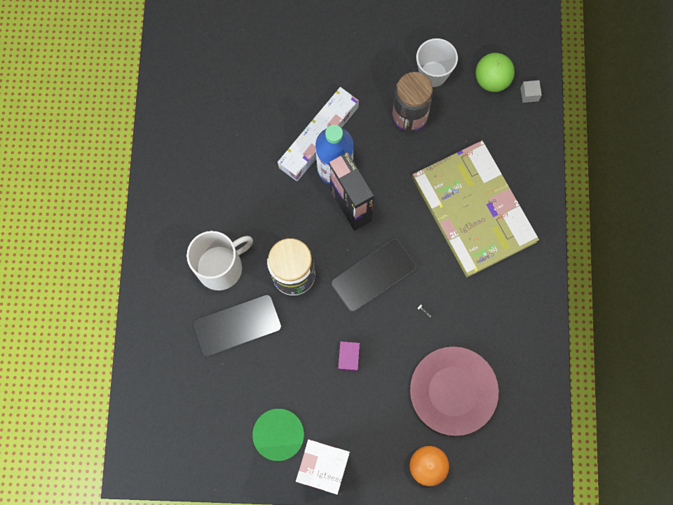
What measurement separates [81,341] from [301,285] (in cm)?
110.2

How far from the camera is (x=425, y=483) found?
161.8 centimetres

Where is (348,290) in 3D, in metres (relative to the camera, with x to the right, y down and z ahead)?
(0.023, 0.071, 1.739)

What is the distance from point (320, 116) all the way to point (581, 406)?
1.200m

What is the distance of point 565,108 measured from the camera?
8.809ft

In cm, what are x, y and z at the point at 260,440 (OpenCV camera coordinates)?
(-13.9, 34.4, 168.0)

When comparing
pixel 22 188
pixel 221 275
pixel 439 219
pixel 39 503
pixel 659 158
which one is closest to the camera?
pixel 221 275

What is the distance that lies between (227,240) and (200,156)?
22.8cm

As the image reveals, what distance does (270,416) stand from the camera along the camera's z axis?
1.690 meters

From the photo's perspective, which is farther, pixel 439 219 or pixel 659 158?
pixel 659 158

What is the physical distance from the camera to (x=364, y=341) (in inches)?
67.88

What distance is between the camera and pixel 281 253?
1626 mm

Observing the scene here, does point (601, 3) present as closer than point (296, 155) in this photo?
No

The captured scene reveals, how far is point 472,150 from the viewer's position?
178.7 centimetres

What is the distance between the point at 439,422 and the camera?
65.98 inches

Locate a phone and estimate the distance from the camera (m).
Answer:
(237,325), 1.725 m

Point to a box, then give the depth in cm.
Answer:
(322, 466), 148.3 cm

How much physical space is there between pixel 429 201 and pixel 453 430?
1.421 feet

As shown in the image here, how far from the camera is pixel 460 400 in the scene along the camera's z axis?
169.3 cm
